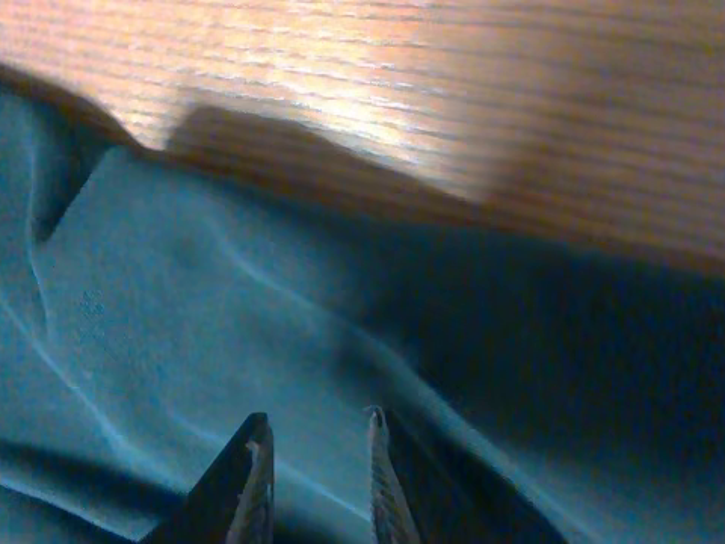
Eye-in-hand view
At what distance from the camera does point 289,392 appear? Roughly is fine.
That's 13 cm.
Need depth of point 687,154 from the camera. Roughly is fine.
That's 10 cm.
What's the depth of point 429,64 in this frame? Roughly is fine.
About 11 cm from the camera.
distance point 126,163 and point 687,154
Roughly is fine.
Straight line: 13 cm.
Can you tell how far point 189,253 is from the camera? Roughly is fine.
Somewhere near 12 cm.
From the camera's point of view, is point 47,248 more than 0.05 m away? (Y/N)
Y.
